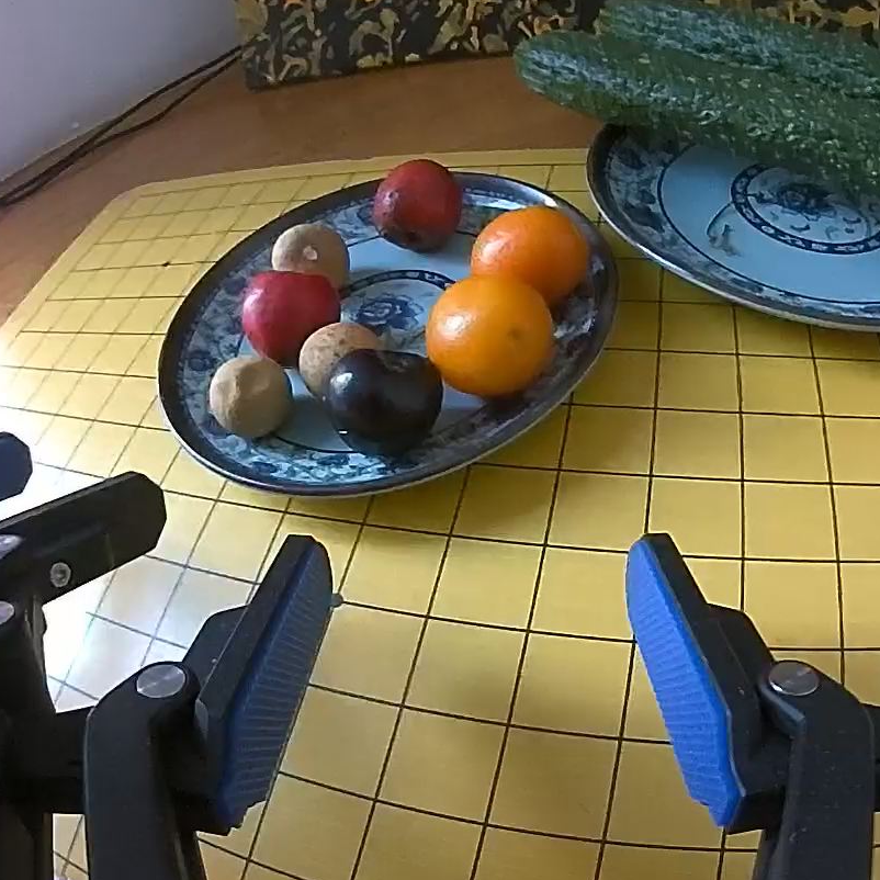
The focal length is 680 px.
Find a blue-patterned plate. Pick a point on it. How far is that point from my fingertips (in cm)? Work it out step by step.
Where the fingertips would meet: pixel (488, 562), depth ≈ 12.9 cm
Blue-patterned plate: pixel (392, 284), depth ≈ 22.9 cm
Forward = object depth − fingertip depth = 22.9 − 12.9 = 10.0 cm
Right of the fingertips ≈ -3.2 cm
Down from the fingertips ≈ -6.8 cm
Total distance = √(forward² + right² + down²) = √(10.0² + (-3.2)² + (-6.8)²) = 12.5 cm
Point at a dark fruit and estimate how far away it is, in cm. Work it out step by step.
Position in the image: (380, 397)
Opposite edges: (325, 395), (439, 409)
Size in pixels = √((439 − 325)² + (409 − 395)²) = 115 px
True size ≈ 2.8 cm
Distance = focal length × true size ÷ size in pixels = 680 × 2.8 ÷ 115 = 16.6 cm
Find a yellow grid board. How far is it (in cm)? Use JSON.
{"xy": [477, 834], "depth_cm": 11.1}
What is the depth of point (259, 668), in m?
0.08
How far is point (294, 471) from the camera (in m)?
0.17
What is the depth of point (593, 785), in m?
0.12
